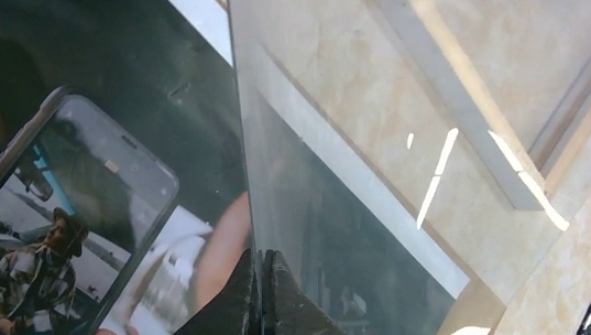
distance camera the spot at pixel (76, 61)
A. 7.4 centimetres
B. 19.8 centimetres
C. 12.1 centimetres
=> B
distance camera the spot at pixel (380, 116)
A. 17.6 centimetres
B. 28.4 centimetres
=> B
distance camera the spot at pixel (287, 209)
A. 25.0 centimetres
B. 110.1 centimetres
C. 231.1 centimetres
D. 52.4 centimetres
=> A
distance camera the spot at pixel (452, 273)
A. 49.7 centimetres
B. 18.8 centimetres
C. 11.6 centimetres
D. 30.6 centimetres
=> D
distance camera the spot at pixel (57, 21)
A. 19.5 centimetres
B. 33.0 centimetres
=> A
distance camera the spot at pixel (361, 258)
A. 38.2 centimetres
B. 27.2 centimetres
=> B
